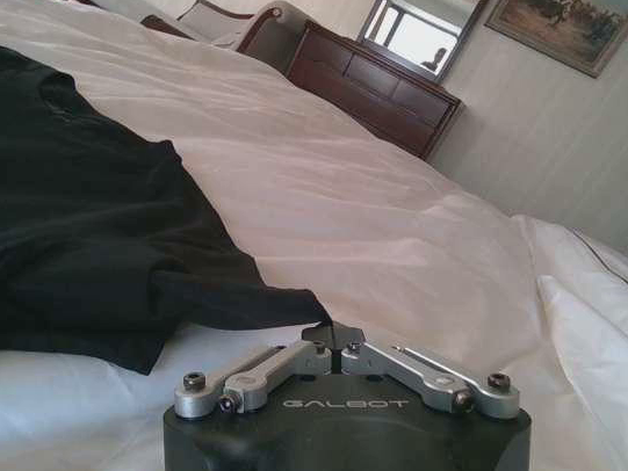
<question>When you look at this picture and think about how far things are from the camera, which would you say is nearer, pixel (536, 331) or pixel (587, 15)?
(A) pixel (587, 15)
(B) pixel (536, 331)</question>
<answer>(B)</answer>
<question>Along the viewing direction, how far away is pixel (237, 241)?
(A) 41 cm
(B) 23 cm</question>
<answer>(A)</answer>
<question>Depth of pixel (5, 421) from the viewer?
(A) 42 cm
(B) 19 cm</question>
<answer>(B)</answer>
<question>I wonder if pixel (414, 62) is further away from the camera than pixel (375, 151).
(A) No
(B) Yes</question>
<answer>(B)</answer>
